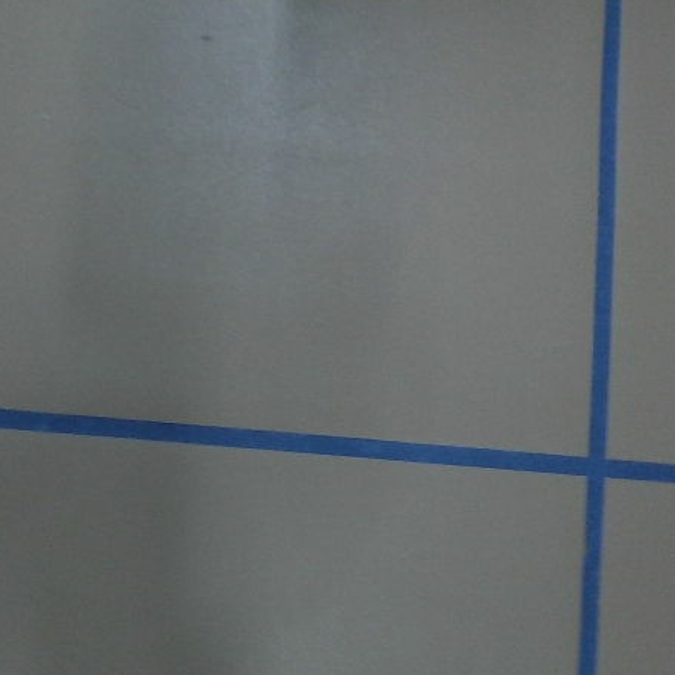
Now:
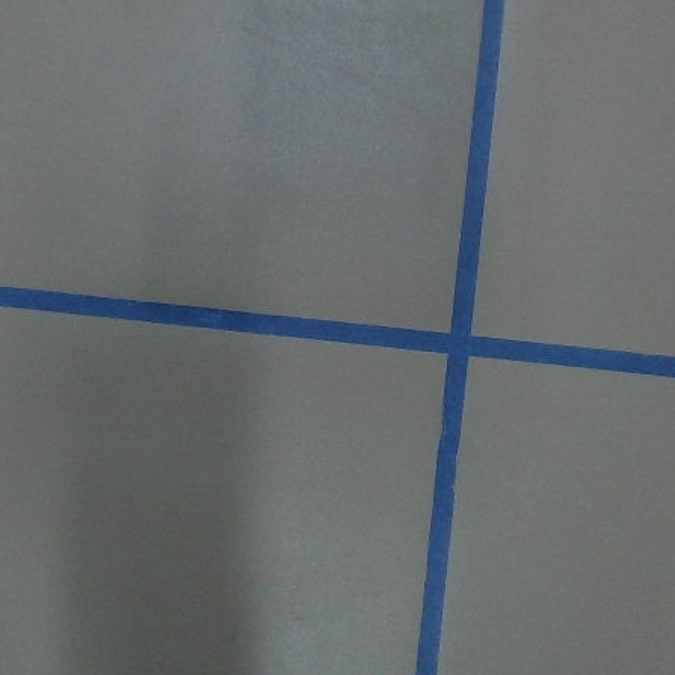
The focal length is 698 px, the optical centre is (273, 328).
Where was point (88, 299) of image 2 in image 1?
[254, 433]
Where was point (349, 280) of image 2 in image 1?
[495, 409]
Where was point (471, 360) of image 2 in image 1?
[607, 480]
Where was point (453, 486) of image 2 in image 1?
[599, 601]
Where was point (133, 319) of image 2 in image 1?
[298, 451]
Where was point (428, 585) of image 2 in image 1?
out of view
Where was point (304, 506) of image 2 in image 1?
[465, 626]
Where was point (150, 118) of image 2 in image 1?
[307, 263]
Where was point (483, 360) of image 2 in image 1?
[618, 480]
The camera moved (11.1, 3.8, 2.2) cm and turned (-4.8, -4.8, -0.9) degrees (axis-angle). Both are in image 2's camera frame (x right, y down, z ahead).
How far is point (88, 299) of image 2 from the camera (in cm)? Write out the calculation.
Match in image 1: (254, 433)
Lens distortion: small
Without the rotation = (254, 433) rotated by (4.8, 4.8, 0.9) degrees = (311, 374)
Disparity in x = 311 − 88 = 223 px
Pixels from centre = 311 − 273 = 38 px
Depth = (focal length × move right − pixels from centre × move ahead) / disparity = (698 × 11.1 − 38 × 2.2) / 223 = (7747.8 − 83.6) / 223 = 7664.2 / 223 = 34.4 cm
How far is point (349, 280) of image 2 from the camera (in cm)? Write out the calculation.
Match in image 1: (495, 409)
Lens distortion: small
Without the rotation = (495, 409) rotated by (4.8, 4.8, 0.9) degrees = (559, 356)
Disparity in x = 559 − 349 = 210 px
Pixels from centre = 559 − 273 = 286 px
Depth = (focal length × move right − pixels from centre × move ahead) / disparity = (698 × 11.1 − 286 × 2.2) / 210 = (7747.8 − 629.2) / 210 = 7118.6 / 210 = 33.9 cm
